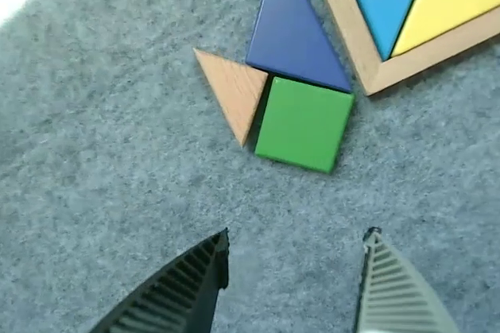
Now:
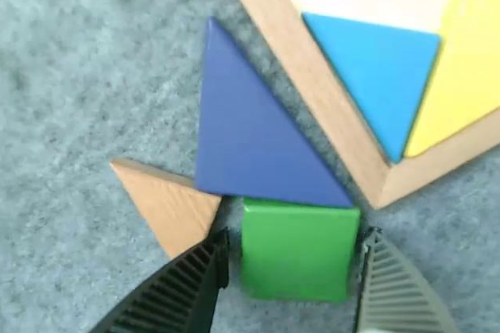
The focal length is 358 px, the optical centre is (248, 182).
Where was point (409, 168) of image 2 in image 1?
[396, 63]
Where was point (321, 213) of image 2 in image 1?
[329, 92]
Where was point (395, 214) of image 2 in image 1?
[383, 111]
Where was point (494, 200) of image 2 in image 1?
[457, 109]
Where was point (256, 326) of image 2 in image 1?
[267, 196]
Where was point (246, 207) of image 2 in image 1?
[277, 81]
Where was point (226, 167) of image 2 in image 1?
[269, 48]
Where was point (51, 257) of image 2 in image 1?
[129, 114]
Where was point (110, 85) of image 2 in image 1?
out of view
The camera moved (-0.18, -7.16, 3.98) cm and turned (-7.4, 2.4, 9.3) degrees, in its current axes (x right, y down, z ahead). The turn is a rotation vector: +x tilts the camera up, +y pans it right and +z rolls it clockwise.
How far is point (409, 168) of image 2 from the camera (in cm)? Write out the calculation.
In image 1: (396, 63)
Lens distortion: small
Without the rotation = (396, 63) rotated by (7.4, -2.4, -9.3) degrees = (361, -11)
Parallax in y = -11 - 168 = -179 px
Pixels from centre = -11 - 182 = -193 px
Depth = (focal length * move down - pixels from centre * move ahead) / parallax = (358 * (-7.16) - (-193) * 3.98) / (-179) = (-2563.28 - (-768.14)) / (-179) = -1795.14 / (-179) = 10.0 cm
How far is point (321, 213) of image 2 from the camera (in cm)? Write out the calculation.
In image 1: (329, 92)
Lens distortion: small
Without the rotation = (329, 92) rotated by (7.4, -2.4, -9.3) degrees = (297, 31)
Parallax in y = 31 - 213 = -182 px
Pixels from centre = 31 - 182 = -151 px
Depth = (focal length * move down - pixels from centre * move ahead) / parallax = (358 * (-7.16) - (-151) * 3.98) / (-182) = (-2563.28 - (-600.98)) / (-182) = -1962.3 / (-182) = 10.8 cm
